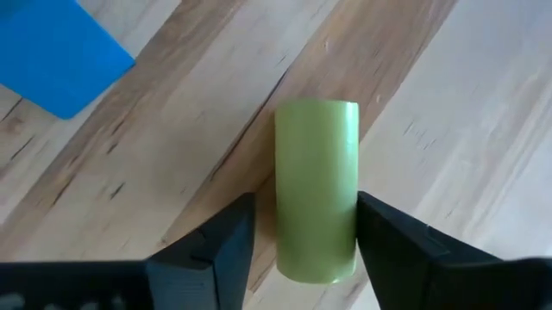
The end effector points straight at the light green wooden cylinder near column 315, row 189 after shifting 0.1 cm right and 1.3 cm up.
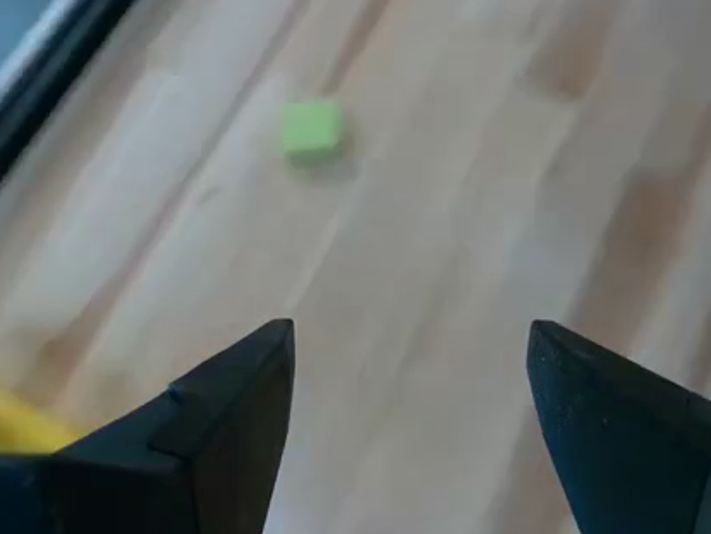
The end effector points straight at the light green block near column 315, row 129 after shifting 4.2 cm left and 1.3 cm up.
